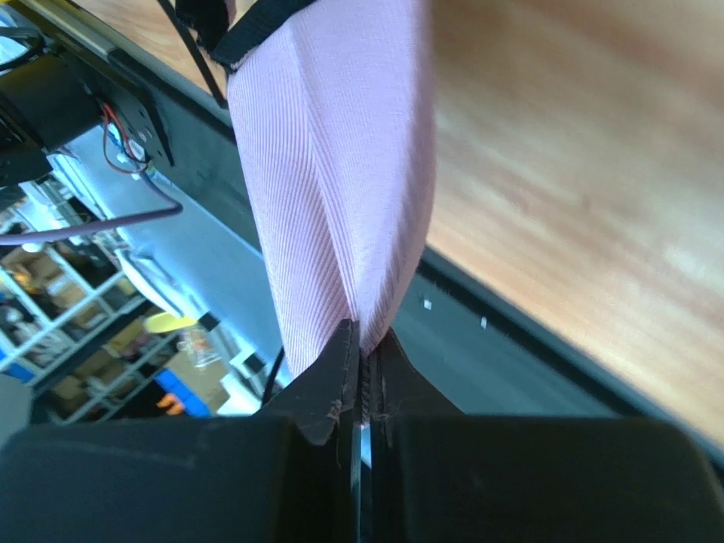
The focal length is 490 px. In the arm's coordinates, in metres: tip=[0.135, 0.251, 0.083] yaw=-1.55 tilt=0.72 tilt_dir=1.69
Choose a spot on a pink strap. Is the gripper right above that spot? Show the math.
Pink strap: at (332, 89)
Where the gripper would land: (498, 194)
Gap right in the image ~ -0.042 m
Gap up in the image ~ 0.047 m
Image right, in the arm's axes = (cos(yaw), sin(yaw)) = (cos(-1.55), sin(-1.55)) = (0.021, -1.000)
Image up, in the arm's axes = (-sin(yaw), cos(yaw)) = (1.000, 0.021)
Move = gap right * image right + gap up * image up = -0.042 * (0.021, -1.000) + 0.047 * (1.000, 0.021) = (0.046, 0.043) m
New position = tip + move = (0.135, 0.251) + (0.046, 0.043) = (0.181, 0.294) m
Distance to move = sqrt(0.046**2 + 0.043**2) = 0.063 m
Lined up (within 0.02 m)? 0.063 >= 0.02, so no
